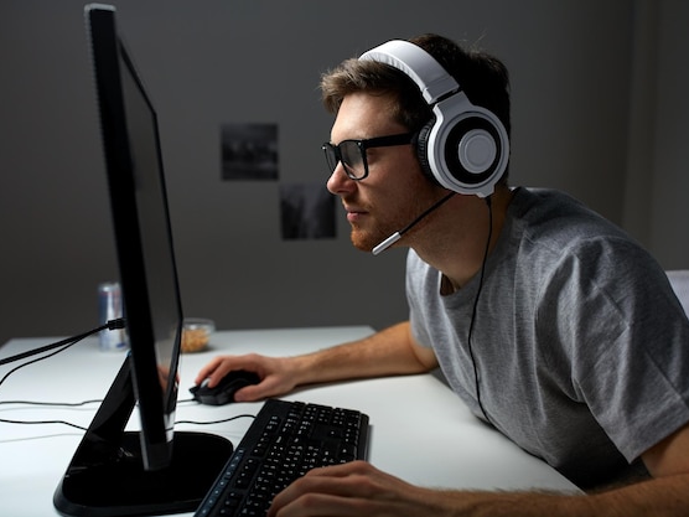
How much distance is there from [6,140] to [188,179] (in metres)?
0.60

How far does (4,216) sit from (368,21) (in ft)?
4.64

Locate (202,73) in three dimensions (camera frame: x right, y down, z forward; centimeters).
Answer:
(-49, -64, 222)

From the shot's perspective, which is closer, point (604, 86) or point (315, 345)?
point (315, 345)

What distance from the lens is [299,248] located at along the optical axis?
234cm

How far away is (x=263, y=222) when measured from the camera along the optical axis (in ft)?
7.59

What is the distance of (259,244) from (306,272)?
20cm

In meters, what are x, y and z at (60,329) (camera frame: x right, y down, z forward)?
(-0.98, 0.24, 2.24)

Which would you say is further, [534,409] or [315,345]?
[315,345]

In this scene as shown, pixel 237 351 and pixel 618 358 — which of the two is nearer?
pixel 618 358

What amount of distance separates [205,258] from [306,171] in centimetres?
48

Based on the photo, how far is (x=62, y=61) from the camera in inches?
85.4

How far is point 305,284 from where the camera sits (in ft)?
7.75

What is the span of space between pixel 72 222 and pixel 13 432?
4.41ft

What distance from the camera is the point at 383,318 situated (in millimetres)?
2423

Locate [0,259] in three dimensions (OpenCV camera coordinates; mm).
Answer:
(-1160, 4, 2196)

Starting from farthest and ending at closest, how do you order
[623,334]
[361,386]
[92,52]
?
[361,386]
[623,334]
[92,52]

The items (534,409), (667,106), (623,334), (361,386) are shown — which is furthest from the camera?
(667,106)

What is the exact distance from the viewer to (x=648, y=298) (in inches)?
29.1

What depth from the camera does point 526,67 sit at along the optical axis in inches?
92.9

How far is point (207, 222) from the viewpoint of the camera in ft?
7.48

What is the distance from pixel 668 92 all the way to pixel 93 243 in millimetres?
2030

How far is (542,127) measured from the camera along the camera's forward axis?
7.92ft
